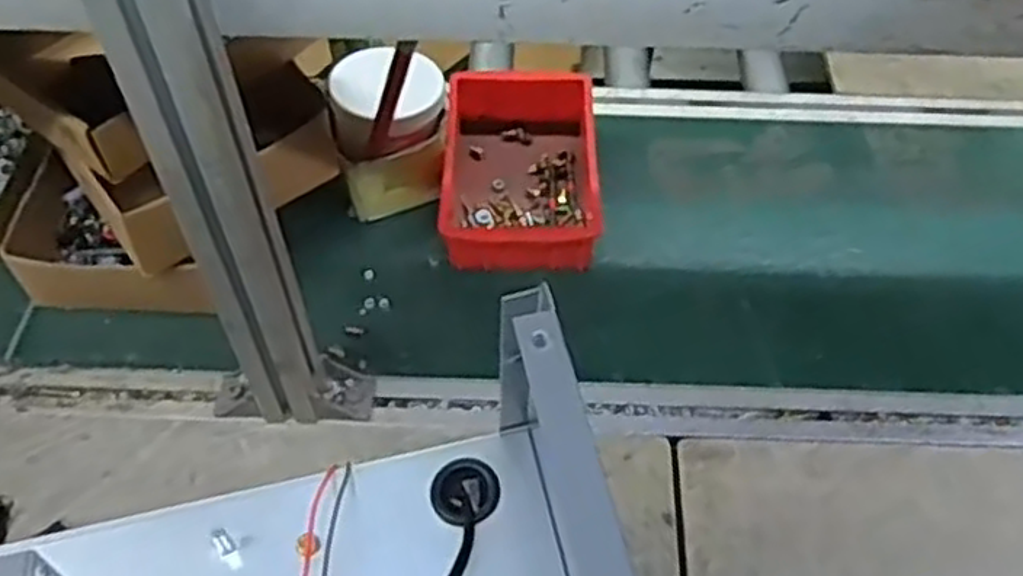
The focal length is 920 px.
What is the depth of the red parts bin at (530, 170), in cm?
83.8
